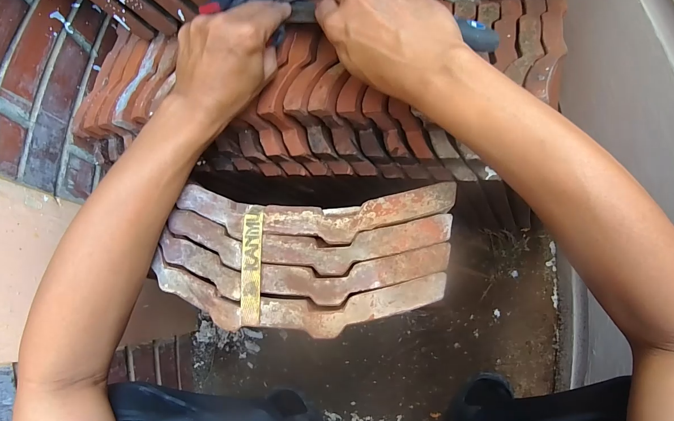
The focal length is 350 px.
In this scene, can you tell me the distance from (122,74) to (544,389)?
774 millimetres

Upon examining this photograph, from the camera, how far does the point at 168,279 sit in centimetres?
25.6

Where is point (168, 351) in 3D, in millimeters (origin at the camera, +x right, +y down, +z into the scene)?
(-273, 227, 482)

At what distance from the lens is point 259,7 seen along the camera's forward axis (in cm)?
24.3

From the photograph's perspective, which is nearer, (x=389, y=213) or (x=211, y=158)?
(x=389, y=213)

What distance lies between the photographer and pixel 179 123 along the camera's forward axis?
236 millimetres

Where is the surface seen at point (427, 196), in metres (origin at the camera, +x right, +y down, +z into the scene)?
(0.067, -0.010, 0.253)

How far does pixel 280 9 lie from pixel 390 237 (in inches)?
8.23

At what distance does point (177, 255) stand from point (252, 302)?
0.075 metres

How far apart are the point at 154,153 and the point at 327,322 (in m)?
0.173

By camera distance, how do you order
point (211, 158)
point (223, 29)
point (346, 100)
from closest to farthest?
point (223, 29) < point (346, 100) < point (211, 158)

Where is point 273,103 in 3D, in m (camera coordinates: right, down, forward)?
(-0.056, -0.094, 0.295)

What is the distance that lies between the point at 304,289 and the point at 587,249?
7.53 inches

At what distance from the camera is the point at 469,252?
0.536m

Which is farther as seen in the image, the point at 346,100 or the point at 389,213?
the point at 346,100

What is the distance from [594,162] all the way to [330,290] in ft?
0.633

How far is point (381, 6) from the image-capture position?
21.0 cm

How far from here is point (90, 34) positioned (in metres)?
0.313

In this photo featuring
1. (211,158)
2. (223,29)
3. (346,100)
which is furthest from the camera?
(211,158)

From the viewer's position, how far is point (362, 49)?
22.1 cm

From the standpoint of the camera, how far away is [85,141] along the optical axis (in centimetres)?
33.0

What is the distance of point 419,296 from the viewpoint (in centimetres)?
24.0
